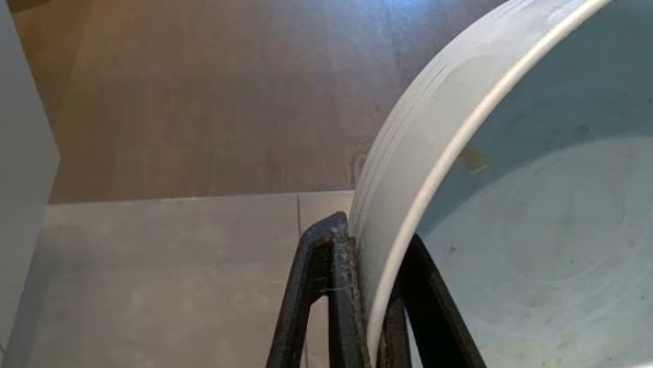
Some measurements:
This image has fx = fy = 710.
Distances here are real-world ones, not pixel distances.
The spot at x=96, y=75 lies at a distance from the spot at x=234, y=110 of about 0.30 m.
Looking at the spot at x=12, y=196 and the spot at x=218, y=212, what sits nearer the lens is the spot at x=12, y=196.
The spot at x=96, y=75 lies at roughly 1.37 m from the camera.
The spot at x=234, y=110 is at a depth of 1.29 m.
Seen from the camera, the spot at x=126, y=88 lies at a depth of 1.34 m.
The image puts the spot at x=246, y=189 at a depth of 1.14 m.
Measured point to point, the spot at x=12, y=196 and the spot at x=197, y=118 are 0.49 m apart.
